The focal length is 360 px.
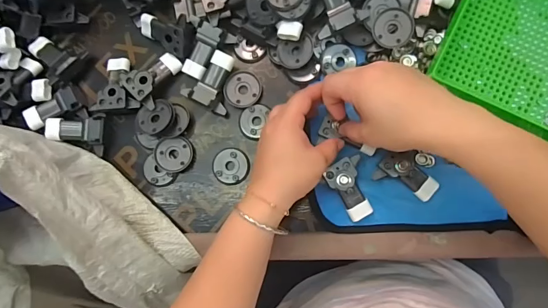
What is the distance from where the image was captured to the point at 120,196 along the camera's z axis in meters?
0.42

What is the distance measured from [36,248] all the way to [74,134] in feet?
0.45

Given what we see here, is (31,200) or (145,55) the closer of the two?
(31,200)

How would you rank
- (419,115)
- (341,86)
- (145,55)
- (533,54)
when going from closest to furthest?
1. (419,115)
2. (341,86)
3. (533,54)
4. (145,55)

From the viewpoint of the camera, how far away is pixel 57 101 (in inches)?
17.33

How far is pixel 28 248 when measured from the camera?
42.0 cm

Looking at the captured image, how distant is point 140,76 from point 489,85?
0.38 metres

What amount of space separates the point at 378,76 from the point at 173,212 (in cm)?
27.0

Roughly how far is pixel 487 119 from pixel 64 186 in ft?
1.22

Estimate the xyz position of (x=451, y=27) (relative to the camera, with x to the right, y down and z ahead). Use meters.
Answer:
(0.188, -0.133, 0.385)

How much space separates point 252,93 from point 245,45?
59 millimetres

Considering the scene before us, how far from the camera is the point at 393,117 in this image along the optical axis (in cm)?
29.7

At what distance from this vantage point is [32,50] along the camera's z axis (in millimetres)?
456

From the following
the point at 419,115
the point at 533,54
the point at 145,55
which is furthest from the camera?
the point at 145,55

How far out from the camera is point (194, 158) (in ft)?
1.40

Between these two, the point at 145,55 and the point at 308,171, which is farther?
the point at 145,55

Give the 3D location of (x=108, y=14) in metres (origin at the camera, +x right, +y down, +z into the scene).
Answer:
(-0.206, -0.173, 0.468)

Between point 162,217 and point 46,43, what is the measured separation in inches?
10.30

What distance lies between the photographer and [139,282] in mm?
404

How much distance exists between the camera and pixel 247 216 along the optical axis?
0.32m

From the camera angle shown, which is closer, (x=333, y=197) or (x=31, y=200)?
(x=31, y=200)

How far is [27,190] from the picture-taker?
323 millimetres

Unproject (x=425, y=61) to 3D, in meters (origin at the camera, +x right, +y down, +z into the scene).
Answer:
(0.167, -0.101, 0.397)
